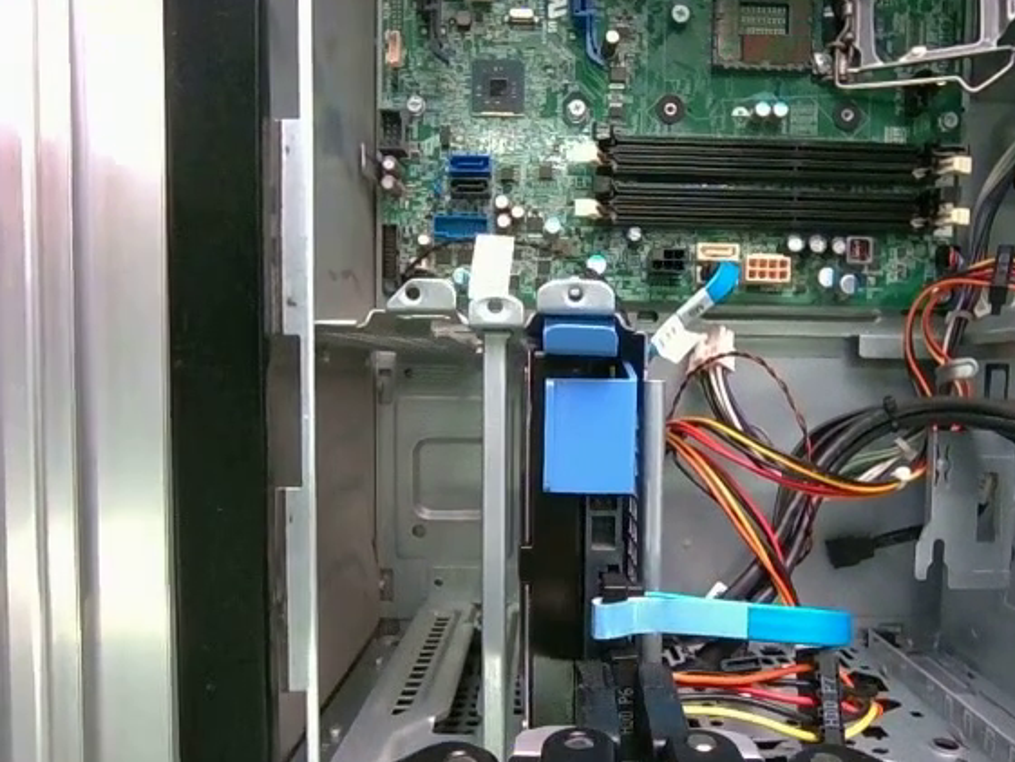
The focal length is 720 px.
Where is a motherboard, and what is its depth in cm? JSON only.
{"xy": [654, 129], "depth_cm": 29.8}
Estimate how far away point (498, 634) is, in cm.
16.8
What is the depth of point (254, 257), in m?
0.141
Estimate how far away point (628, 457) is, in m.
0.163
